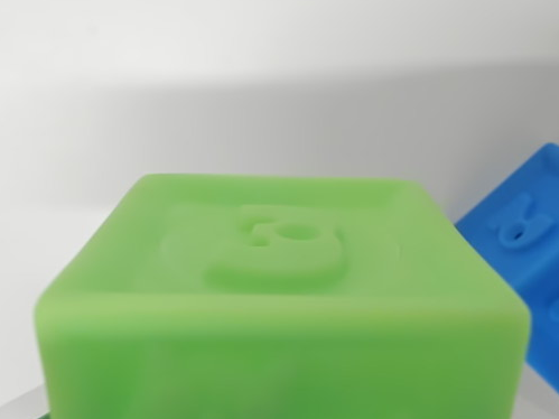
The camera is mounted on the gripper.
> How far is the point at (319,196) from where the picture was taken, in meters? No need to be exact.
0.11 m.
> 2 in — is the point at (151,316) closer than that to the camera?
no
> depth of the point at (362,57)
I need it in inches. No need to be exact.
Maybe 7 in.
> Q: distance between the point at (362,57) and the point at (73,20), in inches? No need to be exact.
4 in or so.
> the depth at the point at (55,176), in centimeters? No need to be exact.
Around 20 cm.
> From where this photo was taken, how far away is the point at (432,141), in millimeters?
Roughly 195 mm from the viewpoint.
